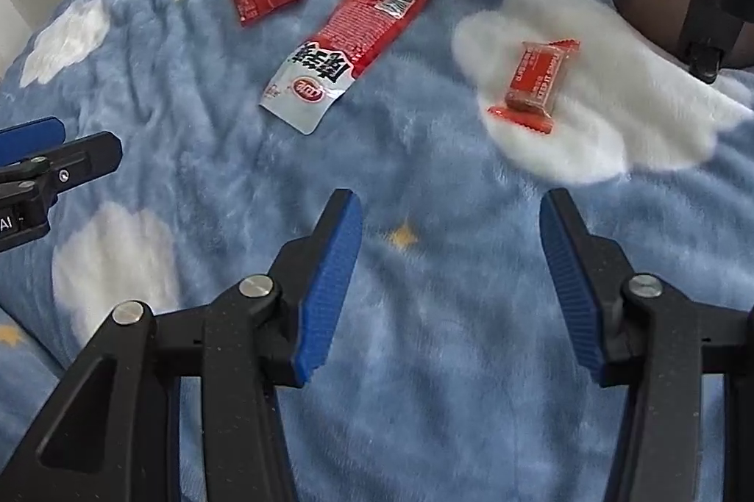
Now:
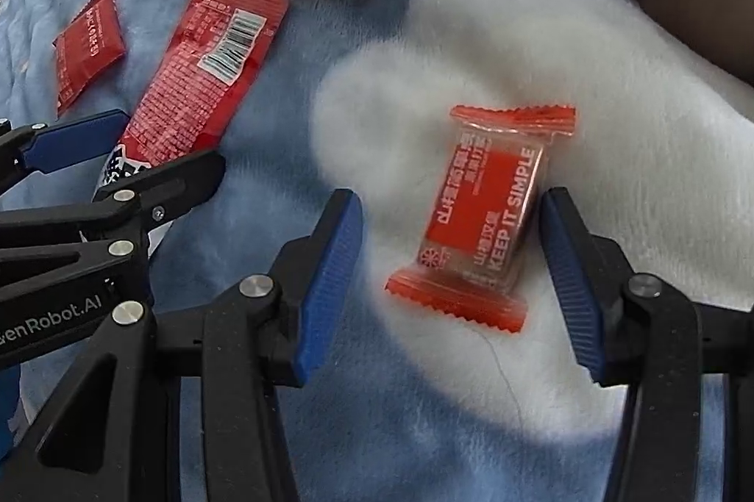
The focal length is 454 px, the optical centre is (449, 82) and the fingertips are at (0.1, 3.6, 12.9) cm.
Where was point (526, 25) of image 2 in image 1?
[562, 10]
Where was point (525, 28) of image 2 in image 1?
[562, 11]
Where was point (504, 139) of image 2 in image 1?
[547, 49]
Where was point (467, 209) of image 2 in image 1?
[529, 75]
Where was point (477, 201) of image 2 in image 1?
[533, 72]
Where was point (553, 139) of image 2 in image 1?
[569, 54]
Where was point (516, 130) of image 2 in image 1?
[552, 47]
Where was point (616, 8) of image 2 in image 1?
[606, 9]
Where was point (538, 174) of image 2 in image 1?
[561, 64]
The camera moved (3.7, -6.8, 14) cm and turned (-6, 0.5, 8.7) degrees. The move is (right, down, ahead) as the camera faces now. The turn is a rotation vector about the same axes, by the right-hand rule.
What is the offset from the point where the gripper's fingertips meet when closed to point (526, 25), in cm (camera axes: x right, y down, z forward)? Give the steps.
Match in image 1: (562, 10)
Lens distortion: small
Without the rotation = (562, 10) rotated by (6, -0.5, -8.7) degrees = (544, -56)
Shift in y = -56 - 25 = -81 px
Pixels from centre = -56 - 82 = -138 px
Depth = (focal length * move down - pixels from centre * move ahead) / shift = (454 * (-6.8) - (-138) * 14) / (-81) = (-3087.2 - (-1932)) / (-81) = -1155.2 / (-81) = 14.3 cm
Right of the camera = (x - centre x) * depth / focal length = (526 - 449) * 14.3 / 454 = 2.4 cm
Down from the camera = (y - centre y) * depth / focal length = (25 - 82) * 14.3 / 454 = -1.8 cm
From the fingertips = (right, down, depth) - fingertips = (2.4, -1.8, 14.3) - (0.1, 3.6, 12.9) = (2.3, -5.4, 1.4) cm
Would closing now pinch that exact spot? no
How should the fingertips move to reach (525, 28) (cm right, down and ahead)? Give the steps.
Match in image 1: (562, 11)
Lens distortion: small
Without the rotation = (562, 11) rotated by (6, -0.5, -8.7) degrees = (545, -55)
Shift in y = -55 - 28 = -83 px
Pixels from centre = -55 - 82 = -137 px
Depth = (focal length * move down - pixels from centre * move ahead) / shift = (454 * (-6.8) - (-137) * 14) / (-83) = (-3087.2 - (-1918)) / (-83) = -1169.2 / (-83) = 14.1 cm
Right of the camera = (x - centre x) * depth / focal length = (525 - 449) * 14.1 / 454 = 2.4 cm
Down from the camera = (y - centre y) * depth / focal length = (28 - 82) * 14.1 / 454 = -1.7 cm
From the fingertips = (right, down, depth) - fingertips = (2.4, -1.7, 14.1) - (0.1, 3.6, 12.9) = (2.3, -5.3, 1.2) cm
Would closing now pinch that exact spot? no
